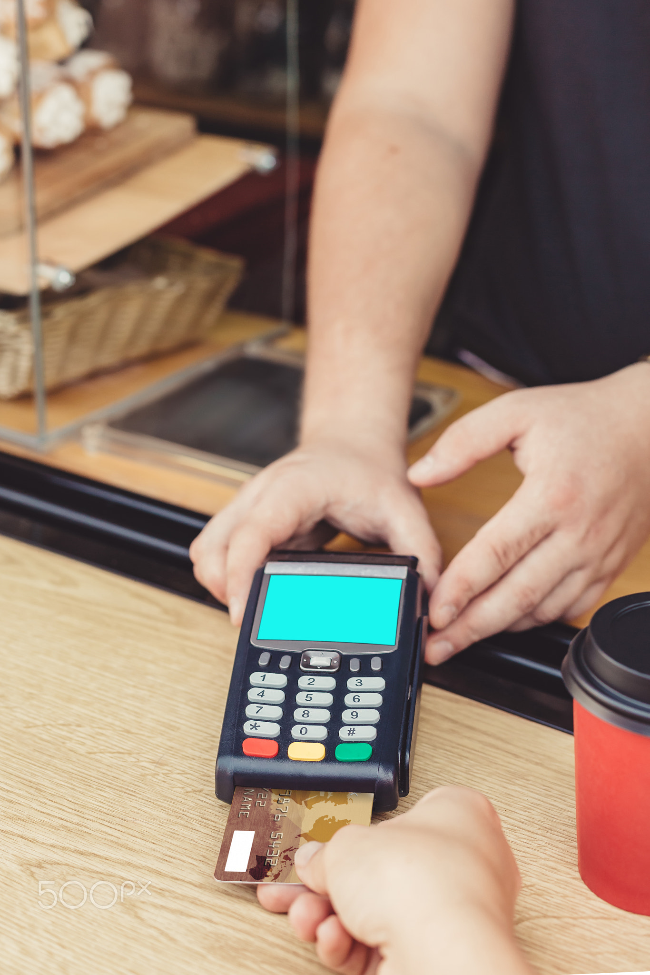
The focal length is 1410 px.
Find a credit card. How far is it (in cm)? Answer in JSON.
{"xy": [280, 830], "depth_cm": 51.2}
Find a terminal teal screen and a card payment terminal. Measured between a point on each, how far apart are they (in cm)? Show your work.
Terminal teal screen: at (331, 610), depth: about 56.9 cm
Card payment terminal: at (328, 677), depth: about 54.2 cm
Difference across the image: about 2.4 cm
Depth difference = 56.9 - 54.2 = 2.7 cm
Total distance = sqrt(difference across the image^2 + depth difference^2) = sqrt(2.4^2 + 2.7^2) = 3.6 cm
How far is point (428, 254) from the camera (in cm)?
76.5
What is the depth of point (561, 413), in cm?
60.8
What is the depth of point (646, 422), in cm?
61.9
